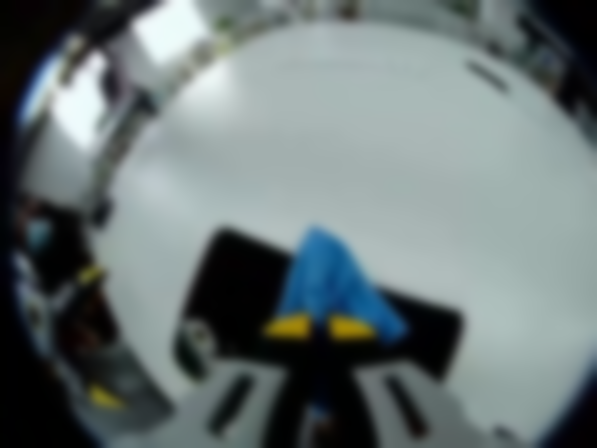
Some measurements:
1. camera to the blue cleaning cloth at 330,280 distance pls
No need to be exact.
11 cm
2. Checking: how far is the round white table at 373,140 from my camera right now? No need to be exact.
18 cm
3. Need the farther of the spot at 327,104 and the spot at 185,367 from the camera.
The spot at 327,104
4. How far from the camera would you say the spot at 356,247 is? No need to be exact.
15 cm
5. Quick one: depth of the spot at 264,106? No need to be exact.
25 cm
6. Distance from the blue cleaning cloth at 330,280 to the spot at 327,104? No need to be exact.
22 cm
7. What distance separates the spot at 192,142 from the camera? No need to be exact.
27 cm
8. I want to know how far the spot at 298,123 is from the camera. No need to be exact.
22 cm
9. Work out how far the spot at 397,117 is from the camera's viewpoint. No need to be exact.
19 cm
